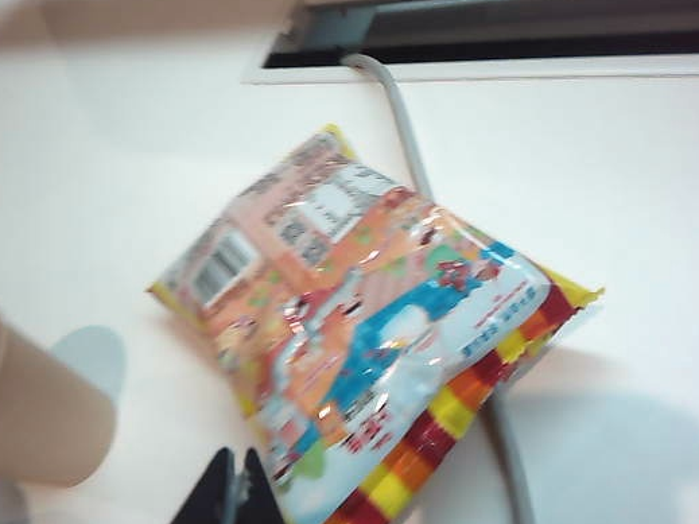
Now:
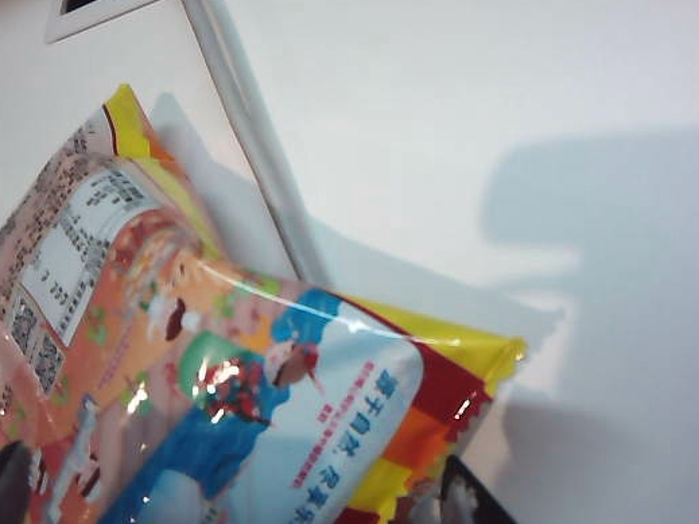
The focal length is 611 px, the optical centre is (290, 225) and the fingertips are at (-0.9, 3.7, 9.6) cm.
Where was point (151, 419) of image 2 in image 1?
[402, 280]
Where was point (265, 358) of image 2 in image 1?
[473, 265]
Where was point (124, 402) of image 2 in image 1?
[385, 270]
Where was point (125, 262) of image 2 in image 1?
[391, 206]
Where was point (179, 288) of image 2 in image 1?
[434, 222]
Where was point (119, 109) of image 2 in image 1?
[337, 135]
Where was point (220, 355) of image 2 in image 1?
[449, 257]
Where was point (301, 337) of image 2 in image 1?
[492, 260]
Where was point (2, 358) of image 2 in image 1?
[264, 248]
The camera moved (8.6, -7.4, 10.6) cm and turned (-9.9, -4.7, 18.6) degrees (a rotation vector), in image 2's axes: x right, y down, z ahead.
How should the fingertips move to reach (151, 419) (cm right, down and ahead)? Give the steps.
In image 1: (402, 280)
Lens distortion: small
Without the rotation = (402, 280) rotated by (9.9, 4.7, -18.6) degrees = (449, 128)
Disparity in x = 449 - 151 = 298 px
Pixels from centre = 449 - 290 = 159 px
Depth = (focal length × move right - pixels from centre × move ahead) / disparity = (611 × 8.6 - 159 × 10.6) / 298 = (5254.6 - 1685.4) / 298 = 3569.2 / 298 = 12.0 cm
Right of the camera = (x - centre x) × depth / focal length = (151 - 290) × 12.0 / 611 = -2.7 cm
Down from the camera = (y - centre y) × depth / focal length = (419 - 225) × 12.0 / 611 = 3.8 cm
From the fingertips = (right, down, depth) - fingertips = (-2.7, 3.8, 12.0) - (-0.9, 3.7, 9.6) = (-1.8, 0.1, 2.4) cm
Would the fingertips close on that exact spot? no
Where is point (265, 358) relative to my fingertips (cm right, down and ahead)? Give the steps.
In image 1: (473, 265)
Lens distortion: small
Without the rotation = (473, 265) rotated by (9.9, 4.7, -18.6) degrees = (517, 89)
Disparity in y = 89 - 358 = -269 px
Pixels from centre = 89 - 225 = -136 px
Depth = (focal length × move down - pixels from centre × move ahead) / disparity = (611 × (-7.4) - (-136) × 10.6) / (-269) = (-4521.4 - (-1441.6)) / (-269) = -3079.8 / (-269) = 11.4 cm
Right of the camera = (x - centre x) × depth / focal length = (265 - 290) × 11.4 / 611 = -0.5 cm
Down from the camera = (y - centre y) × depth / focal length = (358 - 225) × 11.4 / 611 = 2.5 cm
From the fingertips = (right, down, depth) - fingertips = (-0.5, 2.5, 11.4) - (-0.9, 3.7, 9.6) = (0.4, -1.2, 1.8) cm
Would the fingertips close on that exact spot? no
